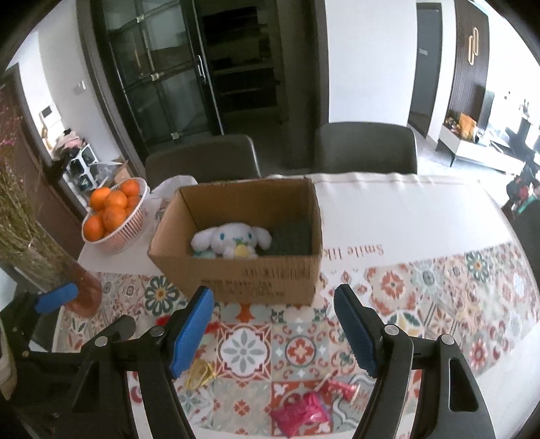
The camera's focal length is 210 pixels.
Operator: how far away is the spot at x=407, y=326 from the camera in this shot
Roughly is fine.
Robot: approx. 11 in
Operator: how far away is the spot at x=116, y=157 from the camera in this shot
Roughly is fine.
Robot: approx. 54 in
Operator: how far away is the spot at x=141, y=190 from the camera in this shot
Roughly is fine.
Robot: approx. 22 in
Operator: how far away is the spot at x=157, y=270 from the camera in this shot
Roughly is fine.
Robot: approx. 16 in
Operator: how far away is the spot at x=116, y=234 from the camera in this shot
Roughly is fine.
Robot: approx. 17 in
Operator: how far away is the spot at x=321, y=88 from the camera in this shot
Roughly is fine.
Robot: approx. 42 in
